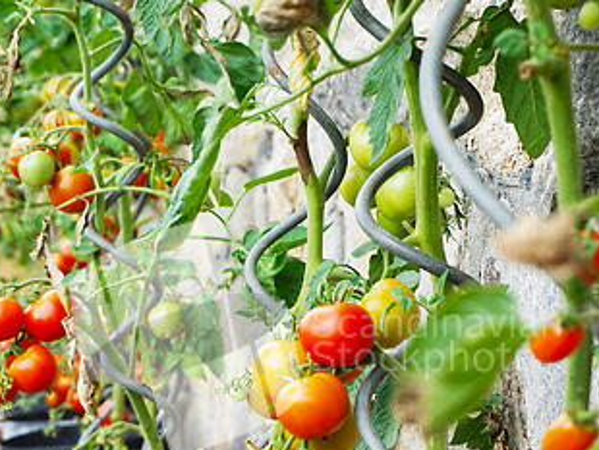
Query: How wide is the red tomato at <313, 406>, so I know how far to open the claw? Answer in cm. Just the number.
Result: 6.2
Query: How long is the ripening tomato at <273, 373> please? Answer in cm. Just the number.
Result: 7.1
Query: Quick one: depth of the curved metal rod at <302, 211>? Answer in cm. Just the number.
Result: 120.2
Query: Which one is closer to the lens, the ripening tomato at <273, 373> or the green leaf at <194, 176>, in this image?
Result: green leaf
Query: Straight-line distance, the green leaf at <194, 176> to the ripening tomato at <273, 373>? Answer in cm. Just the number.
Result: 24.2
